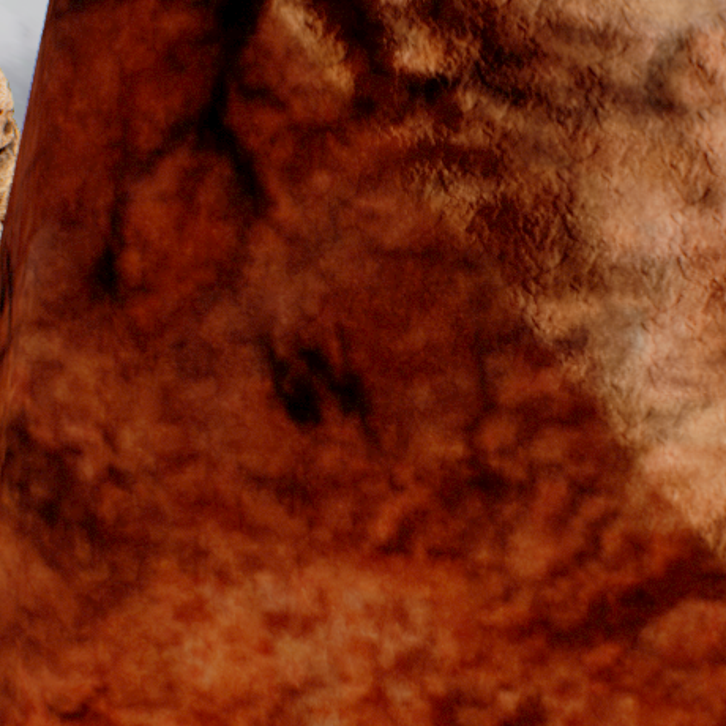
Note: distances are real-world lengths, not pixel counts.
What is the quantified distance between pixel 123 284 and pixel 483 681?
7.64ft

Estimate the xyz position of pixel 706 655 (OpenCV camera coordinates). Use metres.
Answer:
(1.41, 1.19, 2.02)

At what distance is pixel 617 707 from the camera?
2140 mm

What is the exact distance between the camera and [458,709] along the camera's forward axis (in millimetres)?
2286

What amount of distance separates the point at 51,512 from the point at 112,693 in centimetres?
91

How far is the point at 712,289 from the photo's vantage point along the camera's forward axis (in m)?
1.96

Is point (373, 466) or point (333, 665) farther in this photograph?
point (333, 665)

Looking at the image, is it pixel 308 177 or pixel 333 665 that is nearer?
pixel 308 177

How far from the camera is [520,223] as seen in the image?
1.89 m

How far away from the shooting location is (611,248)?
6.31ft

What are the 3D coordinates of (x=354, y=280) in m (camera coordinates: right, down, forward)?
(-0.03, -0.33, 1.99)

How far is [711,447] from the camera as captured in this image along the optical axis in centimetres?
193

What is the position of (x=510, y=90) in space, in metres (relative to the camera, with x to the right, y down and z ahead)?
(0.59, -1.08, 1.91)

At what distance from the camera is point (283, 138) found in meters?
1.93

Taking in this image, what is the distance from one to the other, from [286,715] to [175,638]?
0.62 metres

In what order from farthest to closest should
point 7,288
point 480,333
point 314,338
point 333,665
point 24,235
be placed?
1. point 7,288
2. point 24,235
3. point 333,665
4. point 314,338
5. point 480,333

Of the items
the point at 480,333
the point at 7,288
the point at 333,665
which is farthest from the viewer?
the point at 7,288

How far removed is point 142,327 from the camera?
88.6 inches

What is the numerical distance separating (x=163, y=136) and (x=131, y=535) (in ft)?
5.75

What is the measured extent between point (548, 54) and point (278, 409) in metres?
1.83

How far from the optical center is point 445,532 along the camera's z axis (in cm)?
213

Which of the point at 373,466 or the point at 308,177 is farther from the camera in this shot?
the point at 373,466

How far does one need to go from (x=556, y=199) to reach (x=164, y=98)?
5.43 feet
